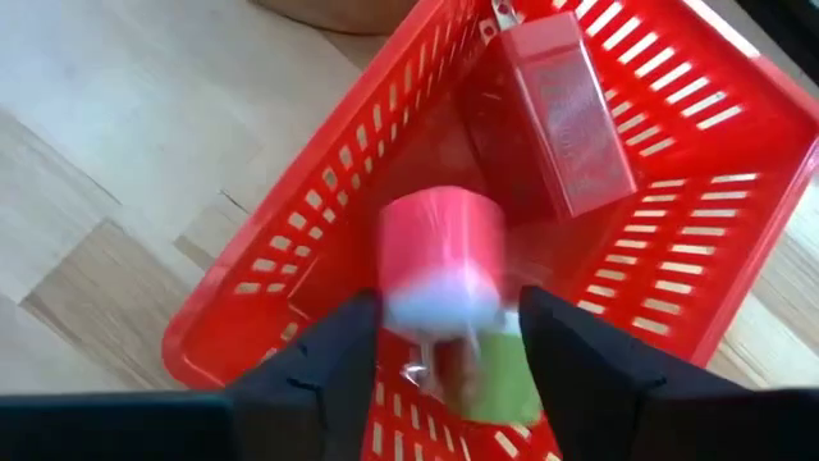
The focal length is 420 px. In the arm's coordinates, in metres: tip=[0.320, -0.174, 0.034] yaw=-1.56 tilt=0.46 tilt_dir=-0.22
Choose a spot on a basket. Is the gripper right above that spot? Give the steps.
Basket: at (294, 256)
Spot straight below the gripper: (432, 291)
Offset right in the picture ~ -0.046 m
Offset up in the picture ~ 0.011 m
Picture right, in the arm's axes = (cos(yaw), sin(yaw)) = (cos(-1.56), sin(-1.56)) = (0.011, -1.000)
Picture up, in the arm's axes = (-sin(yaw), cos(yaw)) = (1.000, 0.011)
Move = offset right * picture right + offset up * picture up = -0.046 * (0.011, -1.000) + 0.011 * (1.000, 0.011) = (0.010, 0.046) m
Goal = tip + move = (0.320, -0.174) + (0.010, 0.046) = (0.330, -0.128) m
Distance to move = sqrt(0.010**2 + 0.046**2) = 0.047 m
Lined up (within 0.02 m)? 0.047 >= 0.02, so no
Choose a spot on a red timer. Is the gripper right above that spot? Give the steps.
Red timer: at (562, 115)
Spot straight below the gripper: (432, 291)
Offset right in the picture ~ 0.029 m
Offset up in the picture ~ 0.051 m
Picture right, in the arm's axes = (cos(yaw), sin(yaw)) = (cos(-1.56), sin(-1.56)) = (0.011, -1.000)
Picture up, in the arm's axes = (-sin(yaw), cos(yaw)) = (1.000, 0.011)
Move = offset right * picture right + offset up * picture up = 0.029 * (0.011, -1.000) + 0.051 * (1.000, 0.011) = (0.051, -0.028) m
Goal = tip + move = (0.320, -0.174) + (0.051, -0.028) = (0.371, -0.202) m
Distance to move = sqrt(0.051**2 + (-0.028)**2) = 0.058 m
Lined up (within 0.02 m)? 0.058 >= 0.02, so no
